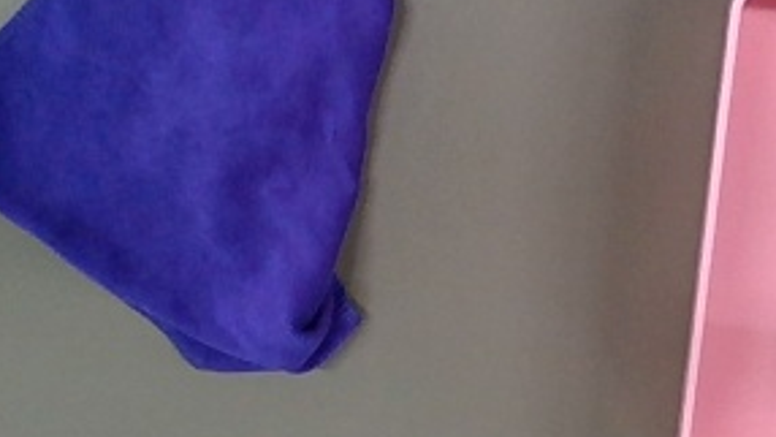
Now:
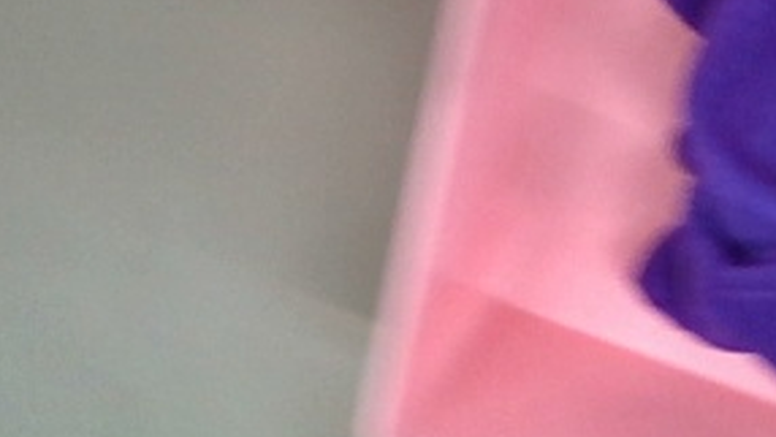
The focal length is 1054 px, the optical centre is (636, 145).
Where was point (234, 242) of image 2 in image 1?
out of view
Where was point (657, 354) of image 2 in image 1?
out of view
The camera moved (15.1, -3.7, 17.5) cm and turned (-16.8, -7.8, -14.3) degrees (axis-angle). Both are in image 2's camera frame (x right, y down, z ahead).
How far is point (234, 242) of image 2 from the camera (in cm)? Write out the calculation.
Same point in image 1: out of view, so can't triangulate
Depth by eye ≈ 49.9 cm
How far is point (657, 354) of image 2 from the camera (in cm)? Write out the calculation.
Same point in image 1: out of view, so can't triangulate
Depth by eye ≈ 47.7 cm
